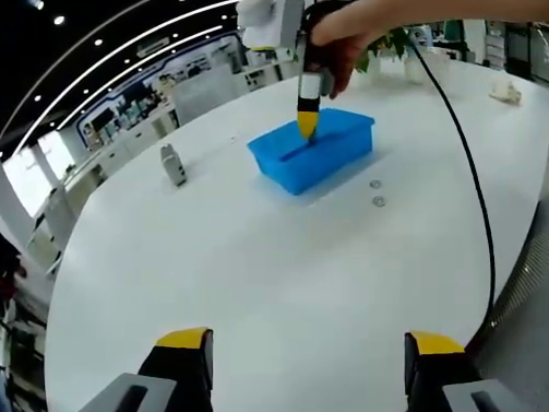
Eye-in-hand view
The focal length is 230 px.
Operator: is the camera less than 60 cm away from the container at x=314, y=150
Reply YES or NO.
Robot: YES
